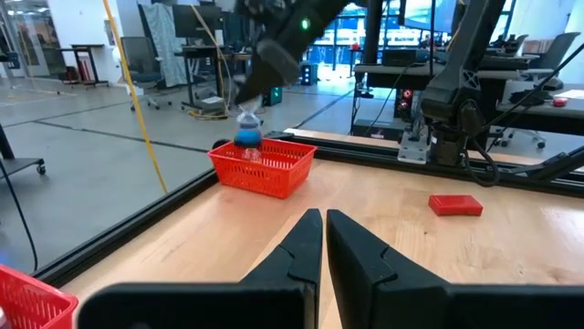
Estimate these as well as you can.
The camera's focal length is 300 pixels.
camera depth of the round roll at <246, 136>: 19.7 in
the spot at pixel <255, 77> / the round roll at <246, 136> distance: 5.6 in
the spot at pixel <405, 228> observed depth: 15.1 in
real distance the spot at pixel <133, 26> to the spot at pixel <290, 196>: 223.4 in
the spot at pixel <290, 196> camera depth: 18.4 in
measured distance the spot at pixel <108, 154> to the spot at pixel <405, 228>: 126.4 in
the spot at pixel <186, 249> depth: 13.7 in
